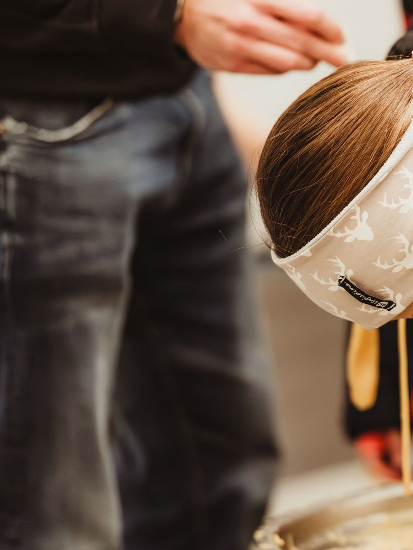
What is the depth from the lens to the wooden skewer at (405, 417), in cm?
215.5
